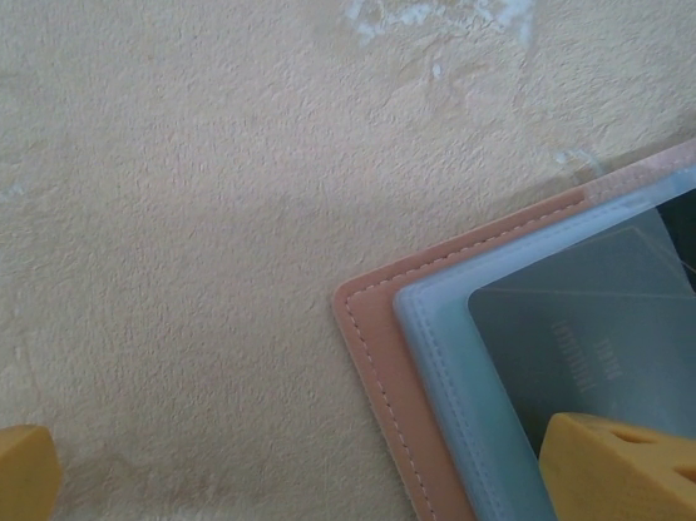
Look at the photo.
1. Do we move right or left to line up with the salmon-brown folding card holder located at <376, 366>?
right
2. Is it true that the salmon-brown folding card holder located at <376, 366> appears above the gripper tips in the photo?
yes
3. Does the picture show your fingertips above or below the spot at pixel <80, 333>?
below
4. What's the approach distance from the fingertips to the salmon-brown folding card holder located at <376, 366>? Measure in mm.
16
